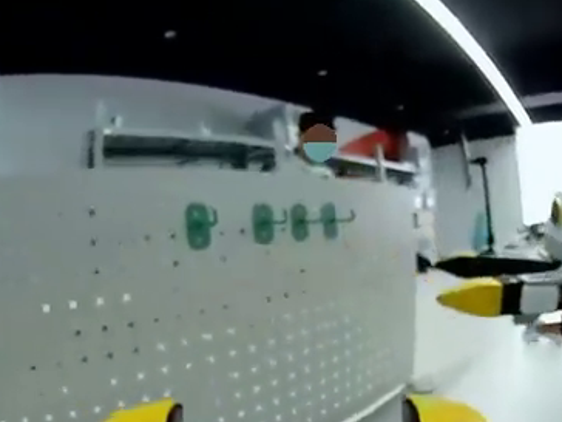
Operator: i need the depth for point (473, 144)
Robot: Point (473, 144) sits 4.7 m from the camera.
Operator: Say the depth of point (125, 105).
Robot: The estimated depth of point (125, 105) from the camera is 2.5 m.
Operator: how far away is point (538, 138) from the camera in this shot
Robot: Measured from the camera, point (538, 138) is 3.9 m away.
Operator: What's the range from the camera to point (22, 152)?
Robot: The z-distance from the camera to point (22, 152) is 2.0 m.
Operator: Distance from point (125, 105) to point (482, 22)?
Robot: The direct distance between point (482, 22) and point (125, 105) works out to 3.3 m.
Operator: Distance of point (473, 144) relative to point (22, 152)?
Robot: Point (22, 152) and point (473, 144) sit about 5.9 m from each other.
